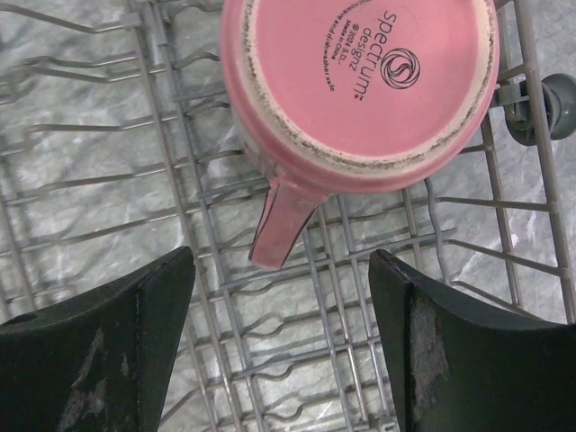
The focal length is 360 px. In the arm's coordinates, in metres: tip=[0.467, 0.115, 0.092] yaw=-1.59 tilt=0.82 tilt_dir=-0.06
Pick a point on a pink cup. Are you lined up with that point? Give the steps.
Pink cup: at (356, 94)
Where the gripper would land if lowered vertically: (287, 253)
Error right in the picture ≈ 0.019 m
Error up in the picture ≈ 0.054 m
Picture right, in the arm's axes = (cos(yaw), sin(yaw)) = (cos(-1.59), sin(-1.59)) = (-0.019, -1.000)
Picture up, in the arm's axes = (-sin(yaw), cos(yaw)) = (1.000, -0.019)
Move = error right * picture right + error up * picture up = 0.019 * (-0.019, -1.000) + 0.054 * (1.000, -0.019) = (0.054, -0.020) m
New position = tip + move = (0.467, 0.115) + (0.054, -0.020) = (0.521, 0.095) m
Distance to move = sqrt(0.054^2 + (-0.020)^2) = 0.058 m
Lined up (within 0.02 m)? 0.058 >= 0.02, so no
